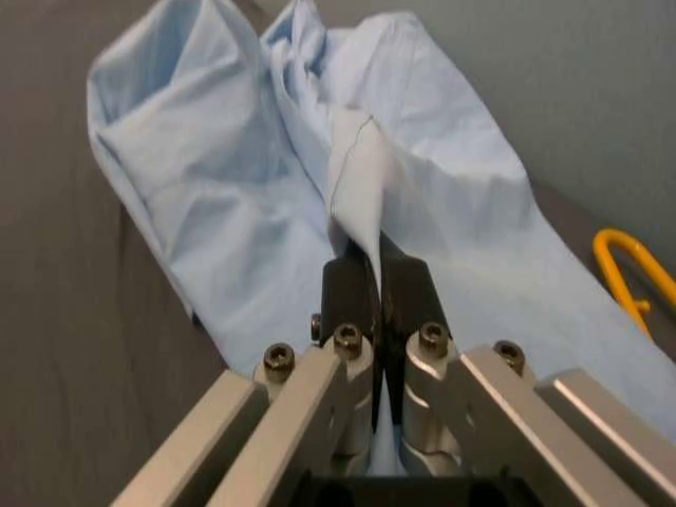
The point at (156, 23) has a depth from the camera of 11 in.
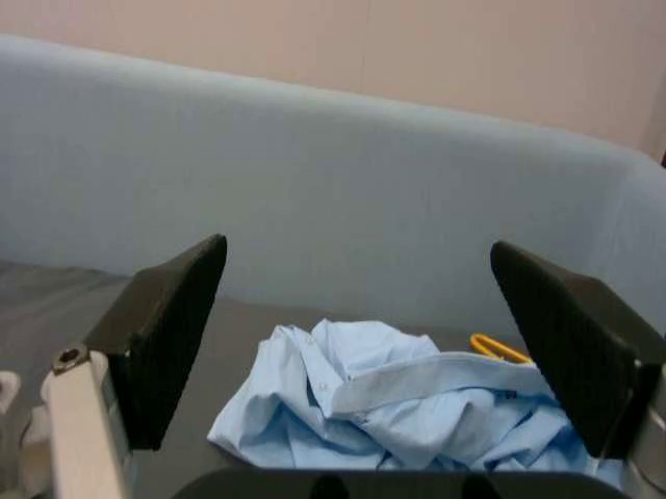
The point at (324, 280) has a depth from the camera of 31 in.
